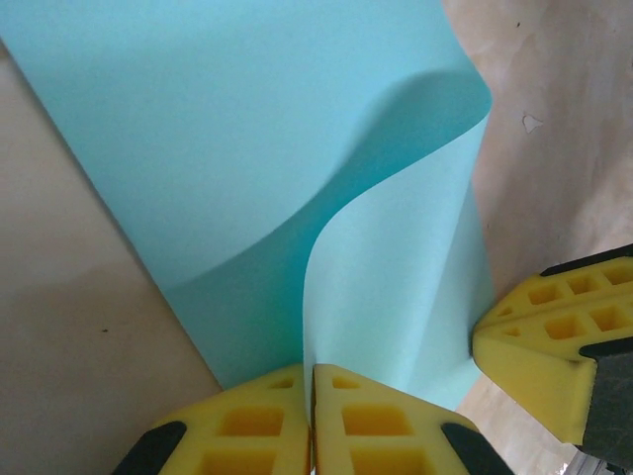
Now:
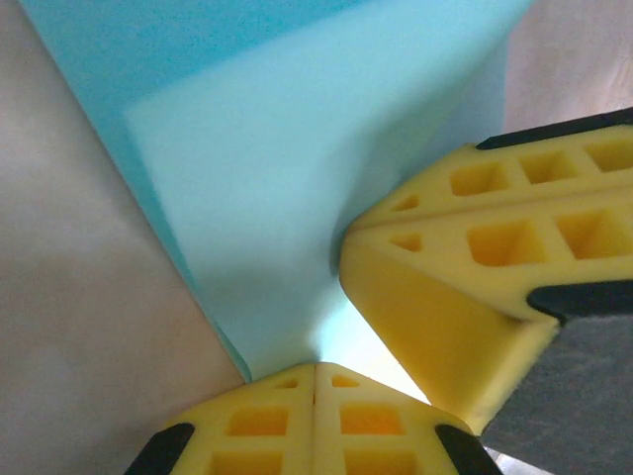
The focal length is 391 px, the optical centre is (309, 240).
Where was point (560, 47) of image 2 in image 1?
[530, 171]
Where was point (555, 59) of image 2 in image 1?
[528, 180]
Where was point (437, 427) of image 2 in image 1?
on the gripper
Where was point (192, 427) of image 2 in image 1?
on the gripper
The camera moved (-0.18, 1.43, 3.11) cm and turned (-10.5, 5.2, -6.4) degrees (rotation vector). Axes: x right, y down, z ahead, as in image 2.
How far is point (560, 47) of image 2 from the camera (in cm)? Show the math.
Match in image 1: (530, 171)
Lens distortion: small
Corrected for the turn = (530, 171) rotated by (10.5, -5.2, 6.4) degrees = (504, 123)
Shift in y = 123 - 47 = 76 px
Pixels from centre = 123 - 240 = -117 px
Depth = (focal length · move down - pixels from centre · move ahead) / shift = (391 · 1.43 - (-117) · 3.11) / 76 = (559.13 - (-363.87)) / 76 = 923 / 76 = 12.1 cm
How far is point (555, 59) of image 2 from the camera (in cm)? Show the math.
Match in image 1: (528, 180)
Lens distortion: small
Corrected for the turn = (528, 180) rotated by (10.5, -5.2, 6.4) degrees = (500, 132)
Shift in y = 132 - 59 = 73 px
Pixels from centre = 132 - 240 = -108 px
Depth = (focal length · move down - pixels from centre · move ahead) / shift = (391 · 1.43 - (-108) · 3.11) / 73 = (559.13 - (-335.88)) / 73 = 895.01 / 73 = 12.3 cm
